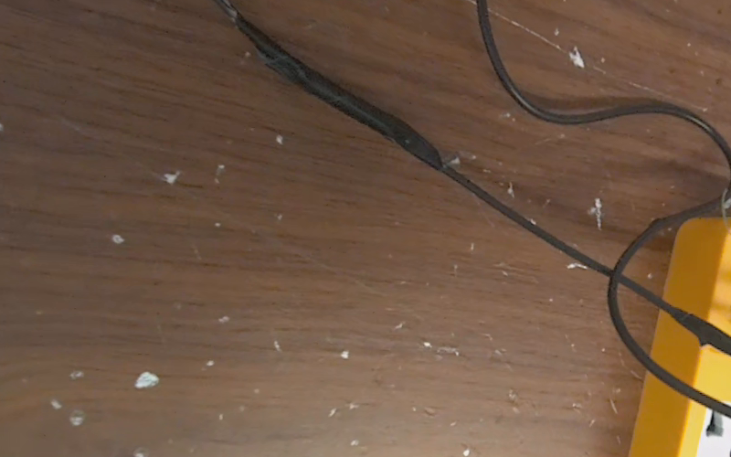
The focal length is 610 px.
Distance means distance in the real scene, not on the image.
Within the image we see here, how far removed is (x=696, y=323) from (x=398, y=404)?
106 millimetres

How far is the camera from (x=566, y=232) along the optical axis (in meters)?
0.220

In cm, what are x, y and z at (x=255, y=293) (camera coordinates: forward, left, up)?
(20.5, 3.0, -2.0)

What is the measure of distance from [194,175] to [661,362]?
16.4cm

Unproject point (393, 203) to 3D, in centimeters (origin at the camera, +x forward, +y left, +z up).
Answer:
(21.4, -1.1, 0.7)

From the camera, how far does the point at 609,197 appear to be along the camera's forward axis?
8.67 inches

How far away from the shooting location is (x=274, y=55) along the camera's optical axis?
20.3 cm

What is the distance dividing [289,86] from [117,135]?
0.047 m

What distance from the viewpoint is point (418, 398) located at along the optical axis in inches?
8.35

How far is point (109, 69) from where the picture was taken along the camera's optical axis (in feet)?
0.660

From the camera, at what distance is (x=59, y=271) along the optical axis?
0.646 ft

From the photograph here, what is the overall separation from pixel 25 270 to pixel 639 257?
0.187 meters

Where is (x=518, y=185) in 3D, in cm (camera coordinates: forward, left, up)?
(21.9, -5.5, 1.4)

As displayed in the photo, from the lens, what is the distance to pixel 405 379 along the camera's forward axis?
0.696ft

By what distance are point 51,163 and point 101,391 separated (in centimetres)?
5.8

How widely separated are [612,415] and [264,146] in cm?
15.3

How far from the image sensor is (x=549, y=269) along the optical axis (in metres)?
0.223

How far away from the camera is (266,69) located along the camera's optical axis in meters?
0.209
